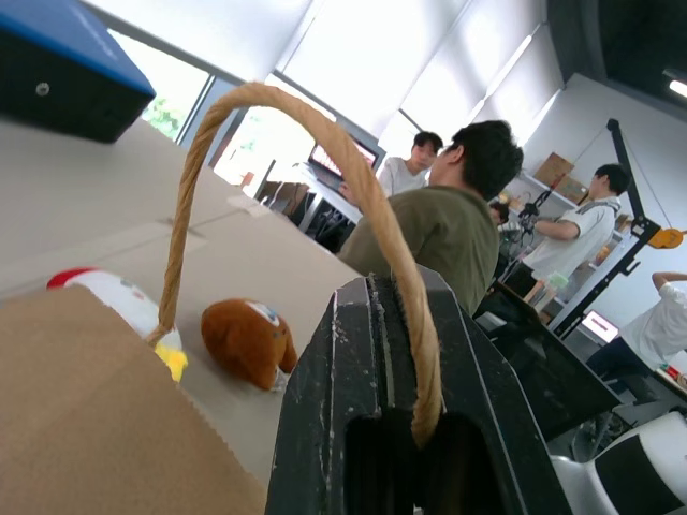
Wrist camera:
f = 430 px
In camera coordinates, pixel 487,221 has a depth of 103.1 centimeters.
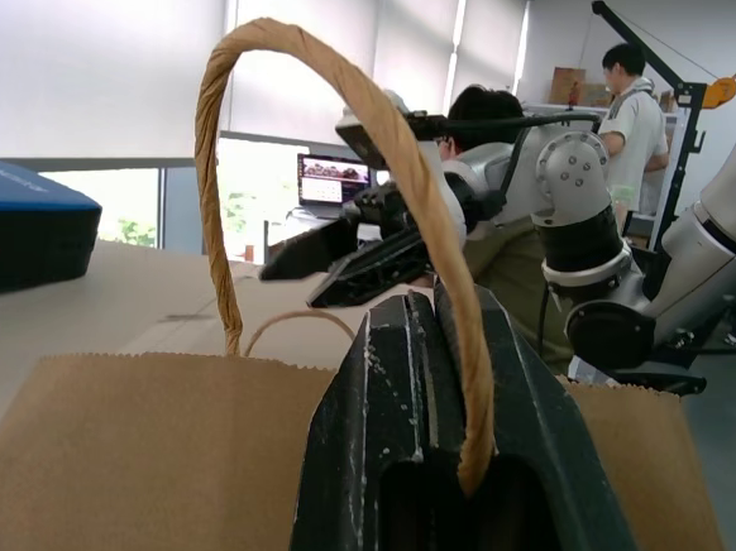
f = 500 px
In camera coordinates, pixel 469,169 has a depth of 33.7 centimeters.
